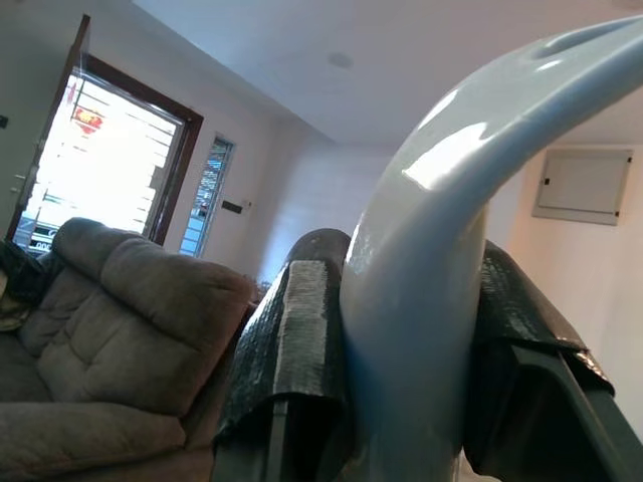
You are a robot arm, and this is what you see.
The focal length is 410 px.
Find the difference in distance from the camera, point column 38, row 464 versus point column 455, row 343. (in centimetres) Answer in JSON.
=> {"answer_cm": 71.0}
Distance of the pale curved handle near column 433, row 300 from the lens? (in centimetres) Answer in JSON.
=> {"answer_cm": 5.6}
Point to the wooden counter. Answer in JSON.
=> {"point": null}
Which is further into the scene, point column 402, row 159 or point column 147, row 445? Answer in JSON.
=> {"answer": "point column 147, row 445"}
